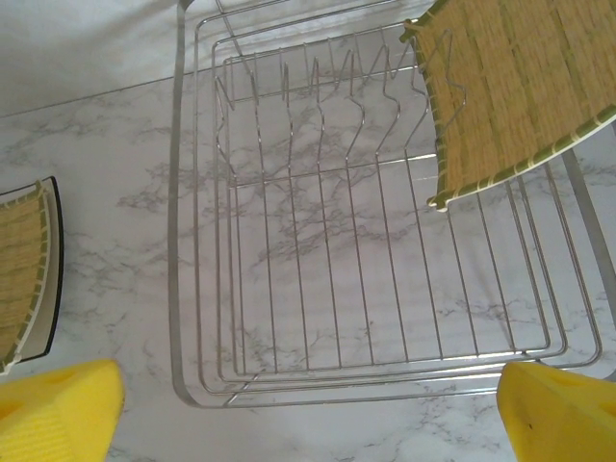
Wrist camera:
Question: What left-right shift would put the TCP in line with the rack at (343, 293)?
(A) 1.3 inches to the left (B) 1.3 inches to the right
Answer: B

Question: pointing at the woven yellow plate at (533, 62): required horizontal and vertical move
(A) 6.5 inches to the right and 2.8 inches down (B) 6.5 inches to the right and 2.8 inches up (C) 6.5 inches to the left and 2.8 inches down (D) 6.5 inches to the left and 2.8 inches up
Answer: B

Question: How much further along its pointing direction must the tool tip go to reach the level of the rack?
(A) 10.1 inches (B) 2.7 inches (C) 5.2 inches (D) 19.5 inches
Answer: A

Question: Robot, how far forward along the approach axis is the woven yellow plate at (533, 62) from your fingertips?
(A) 6.0 inches (B) 9.5 inches
Answer: B

